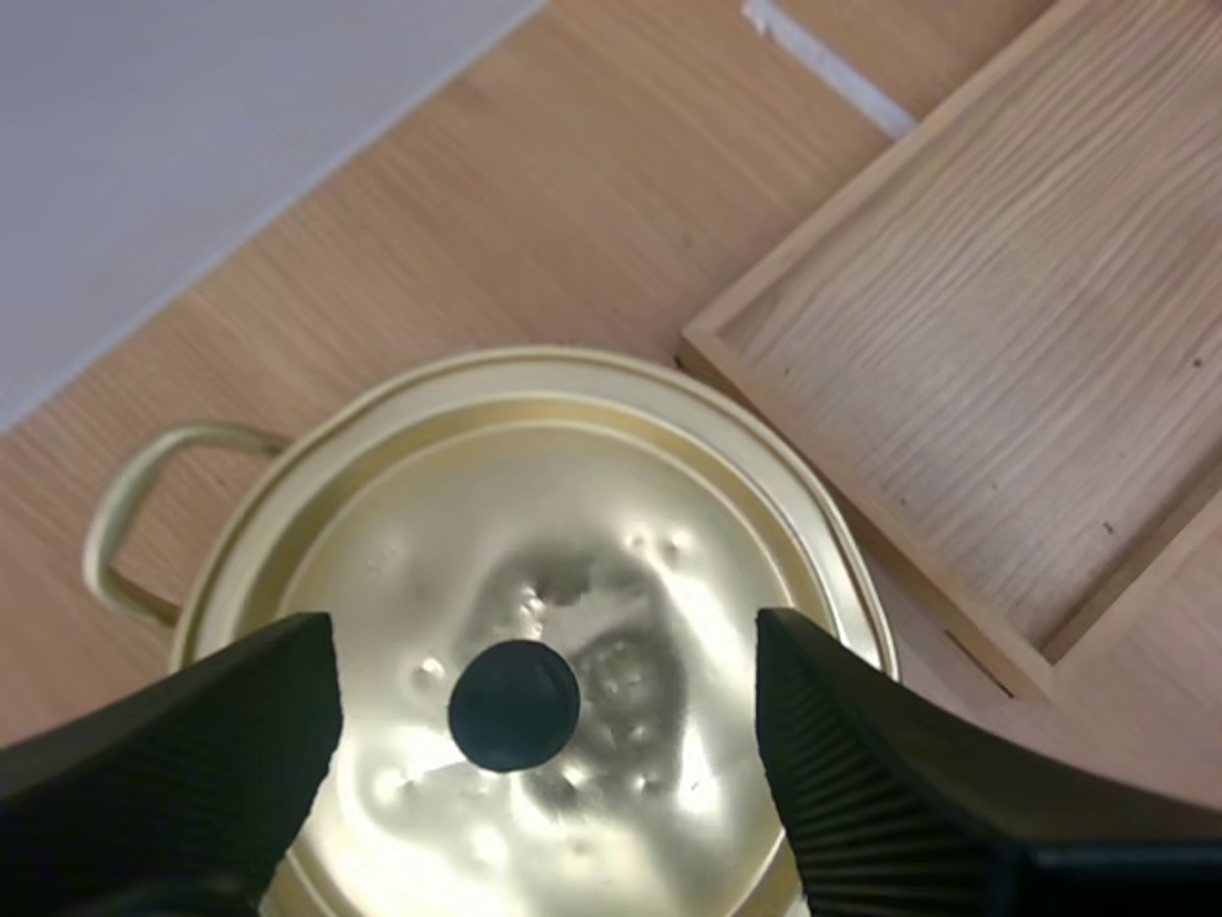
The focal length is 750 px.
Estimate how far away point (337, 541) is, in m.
0.184
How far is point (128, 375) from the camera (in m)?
0.268
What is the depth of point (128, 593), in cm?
17.2
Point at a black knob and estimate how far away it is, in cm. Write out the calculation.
Position in the image: (512, 705)
Opposite edges: (469, 662), (558, 752)
Size in the image = √((558 - 469)² + (752 - 662)²) = 127 px
Physical size ≈ 2.6 cm
Depth = focal length × physical size / size in the image = 750 × 2.6 / 127 = 15.4 cm
